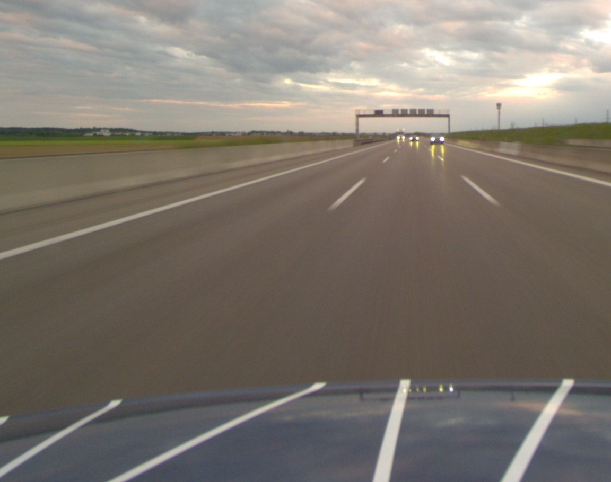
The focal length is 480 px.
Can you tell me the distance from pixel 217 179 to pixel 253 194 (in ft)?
19.9

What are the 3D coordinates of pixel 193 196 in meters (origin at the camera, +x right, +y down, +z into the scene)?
(-3.12, -1.40, 15.21)

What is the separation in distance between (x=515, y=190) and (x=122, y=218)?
944 cm

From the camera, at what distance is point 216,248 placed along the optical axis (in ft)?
26.2

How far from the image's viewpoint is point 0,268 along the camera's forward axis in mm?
7670

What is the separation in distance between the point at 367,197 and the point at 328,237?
16.2 feet

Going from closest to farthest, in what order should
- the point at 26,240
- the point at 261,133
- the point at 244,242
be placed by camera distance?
the point at 244,242 < the point at 26,240 < the point at 261,133

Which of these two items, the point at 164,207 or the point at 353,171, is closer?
the point at 164,207

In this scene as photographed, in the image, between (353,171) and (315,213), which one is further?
(353,171)

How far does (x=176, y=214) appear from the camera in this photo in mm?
11732

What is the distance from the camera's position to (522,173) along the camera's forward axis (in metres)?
16.6

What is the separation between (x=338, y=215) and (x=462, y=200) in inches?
124

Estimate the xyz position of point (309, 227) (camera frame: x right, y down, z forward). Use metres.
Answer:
(0.14, -0.27, 9.24)

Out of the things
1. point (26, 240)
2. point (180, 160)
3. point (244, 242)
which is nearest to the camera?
point (244, 242)

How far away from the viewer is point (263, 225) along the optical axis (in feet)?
31.4

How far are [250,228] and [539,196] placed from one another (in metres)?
6.80

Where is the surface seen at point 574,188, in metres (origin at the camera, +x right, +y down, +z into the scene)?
(7.18, -1.26, 11.80)

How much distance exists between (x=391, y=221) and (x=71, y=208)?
8.75 m

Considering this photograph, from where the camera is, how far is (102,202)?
14918 millimetres

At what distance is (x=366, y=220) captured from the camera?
31.2 ft

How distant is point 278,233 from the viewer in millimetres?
8801

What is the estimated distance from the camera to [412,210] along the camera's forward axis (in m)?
10.2
